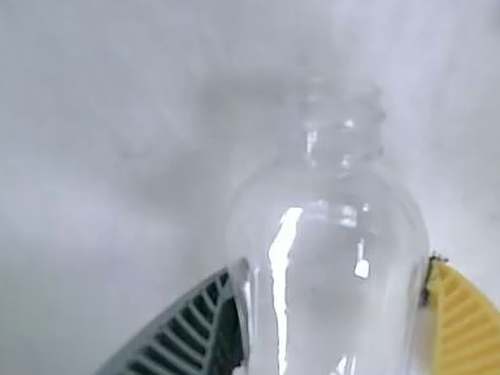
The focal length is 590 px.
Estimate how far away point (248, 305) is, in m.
0.122
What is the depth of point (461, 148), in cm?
13.1
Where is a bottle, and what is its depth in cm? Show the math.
Location: (331, 236)
Edges: (248, 294), (418, 294)
Size in pixels = 418 - 248 = 170 px
Actual size ≈ 3.7 cm
Depth = focal length · actual size / size in pixels = 590 · 3.7 / 170 = 12.8 cm
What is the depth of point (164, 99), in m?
0.127
